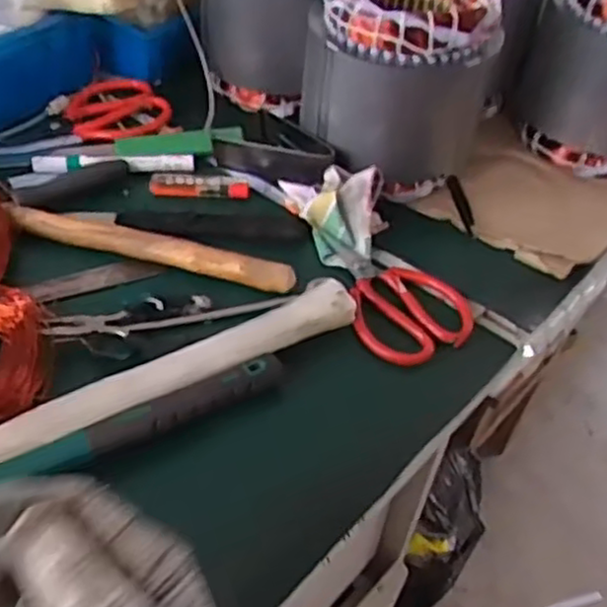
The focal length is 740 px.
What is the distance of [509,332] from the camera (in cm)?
57.0

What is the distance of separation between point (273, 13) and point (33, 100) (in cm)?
24.0

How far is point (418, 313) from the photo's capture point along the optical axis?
57.0cm

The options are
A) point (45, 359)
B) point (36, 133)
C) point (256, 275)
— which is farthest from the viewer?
point (36, 133)

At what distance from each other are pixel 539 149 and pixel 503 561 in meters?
0.781

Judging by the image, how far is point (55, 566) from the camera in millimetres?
240

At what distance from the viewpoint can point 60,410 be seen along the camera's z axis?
471 millimetres

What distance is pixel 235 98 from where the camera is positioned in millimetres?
758

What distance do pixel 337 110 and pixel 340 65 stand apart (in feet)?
0.116

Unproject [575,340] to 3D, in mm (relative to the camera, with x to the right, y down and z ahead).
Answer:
(480, 66, 1327)

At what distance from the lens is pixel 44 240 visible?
1.981 ft

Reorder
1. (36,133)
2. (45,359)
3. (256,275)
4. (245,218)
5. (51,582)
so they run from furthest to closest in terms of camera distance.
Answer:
(36,133), (245,218), (256,275), (45,359), (51,582)

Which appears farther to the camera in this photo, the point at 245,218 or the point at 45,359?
the point at 245,218

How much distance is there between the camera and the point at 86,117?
72.3cm

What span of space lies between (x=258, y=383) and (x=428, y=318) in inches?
5.86

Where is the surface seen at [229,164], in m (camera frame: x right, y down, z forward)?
(-0.070, -0.130, 0.711)

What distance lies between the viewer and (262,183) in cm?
68.1

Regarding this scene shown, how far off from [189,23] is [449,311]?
38.2 centimetres

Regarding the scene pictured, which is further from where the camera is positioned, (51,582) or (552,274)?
(552,274)

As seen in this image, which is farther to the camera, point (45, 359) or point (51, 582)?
point (45, 359)

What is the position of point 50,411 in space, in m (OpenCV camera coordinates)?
(-0.164, 0.070, 0.471)

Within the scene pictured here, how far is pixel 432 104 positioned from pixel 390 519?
0.424m

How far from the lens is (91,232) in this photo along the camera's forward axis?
596 millimetres
